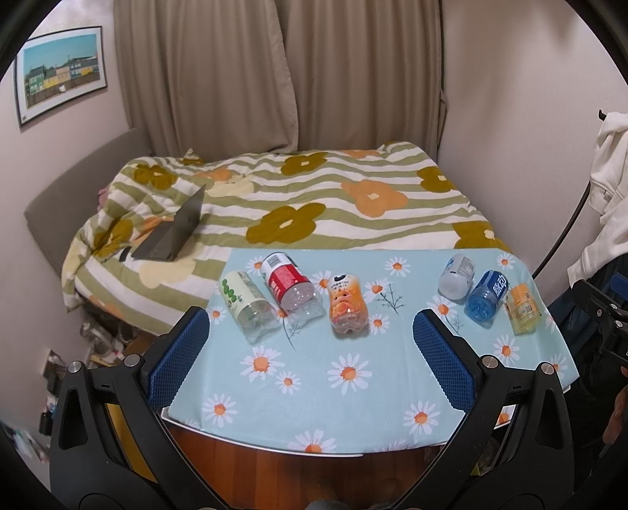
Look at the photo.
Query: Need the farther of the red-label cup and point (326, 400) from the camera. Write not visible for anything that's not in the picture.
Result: red-label cup
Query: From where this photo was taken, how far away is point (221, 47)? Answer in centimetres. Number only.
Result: 104
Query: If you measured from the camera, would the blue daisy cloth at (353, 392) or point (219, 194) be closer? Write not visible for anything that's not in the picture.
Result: blue daisy cloth at (353, 392)
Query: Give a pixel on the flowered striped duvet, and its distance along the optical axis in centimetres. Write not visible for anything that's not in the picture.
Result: (314, 196), 98 centimeters
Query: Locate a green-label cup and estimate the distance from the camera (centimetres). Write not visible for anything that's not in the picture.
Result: (245, 304), 35 centimeters
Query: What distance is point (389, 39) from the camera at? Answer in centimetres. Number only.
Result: 105
